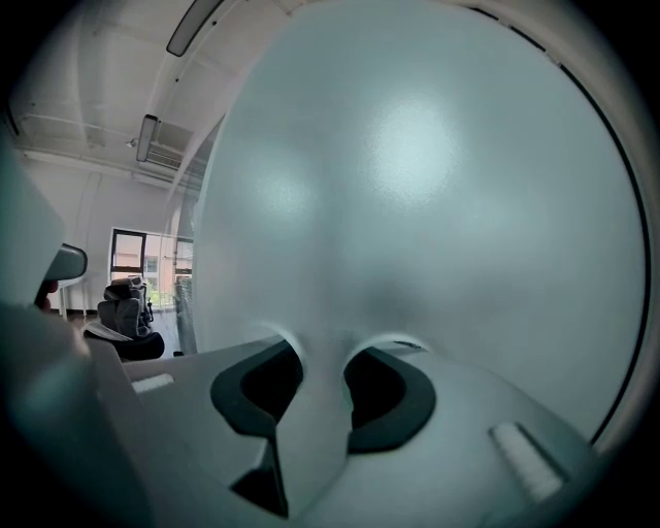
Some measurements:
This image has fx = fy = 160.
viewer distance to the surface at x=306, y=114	0.107 metres
